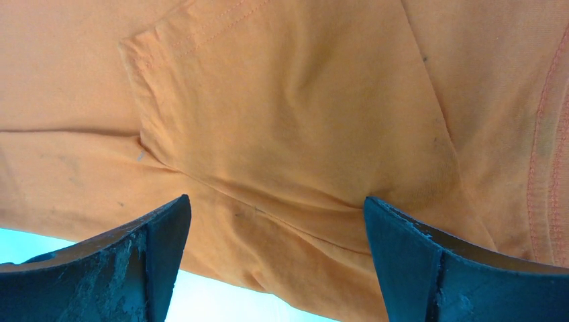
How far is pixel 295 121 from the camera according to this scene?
0.155 metres

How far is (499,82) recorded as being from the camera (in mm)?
116

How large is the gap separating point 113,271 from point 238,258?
0.127 metres

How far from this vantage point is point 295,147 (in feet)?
0.518

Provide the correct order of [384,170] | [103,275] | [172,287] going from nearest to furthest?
[103,275] → [172,287] → [384,170]

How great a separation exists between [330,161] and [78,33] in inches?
7.69

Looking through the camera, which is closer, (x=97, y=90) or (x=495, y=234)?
(x=495, y=234)

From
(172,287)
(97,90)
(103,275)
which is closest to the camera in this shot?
(103,275)

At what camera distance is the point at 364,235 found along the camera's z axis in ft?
0.510

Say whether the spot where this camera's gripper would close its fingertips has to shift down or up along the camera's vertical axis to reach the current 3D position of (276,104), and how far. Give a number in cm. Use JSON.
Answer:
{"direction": "up", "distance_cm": 5.2}

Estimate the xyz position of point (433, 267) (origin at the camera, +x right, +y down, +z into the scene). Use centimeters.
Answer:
(4.2, 3.0, 8.2)

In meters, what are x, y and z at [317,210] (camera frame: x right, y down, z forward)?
(0.019, 0.027, 0.165)

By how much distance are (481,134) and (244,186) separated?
126 millimetres

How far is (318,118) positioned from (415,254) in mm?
81

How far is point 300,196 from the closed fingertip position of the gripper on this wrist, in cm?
2.2

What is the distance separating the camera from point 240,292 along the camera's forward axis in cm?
21.2

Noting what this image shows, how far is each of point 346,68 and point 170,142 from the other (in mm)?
125

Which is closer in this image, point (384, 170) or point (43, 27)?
point (384, 170)

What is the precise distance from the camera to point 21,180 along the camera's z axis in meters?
0.289

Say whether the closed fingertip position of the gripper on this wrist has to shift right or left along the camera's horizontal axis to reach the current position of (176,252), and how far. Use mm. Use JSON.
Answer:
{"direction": "left", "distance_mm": 43}

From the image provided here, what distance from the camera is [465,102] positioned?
123 millimetres

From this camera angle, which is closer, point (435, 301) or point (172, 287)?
point (435, 301)

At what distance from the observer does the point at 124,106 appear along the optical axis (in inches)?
7.97

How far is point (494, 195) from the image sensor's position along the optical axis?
0.423ft

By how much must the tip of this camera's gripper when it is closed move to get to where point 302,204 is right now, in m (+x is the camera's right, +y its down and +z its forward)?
(0.014, 0.004, 0.019)

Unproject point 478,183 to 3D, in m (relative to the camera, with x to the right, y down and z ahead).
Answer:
(0.088, 0.009, 0.130)

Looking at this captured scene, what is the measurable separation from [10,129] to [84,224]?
0.374ft
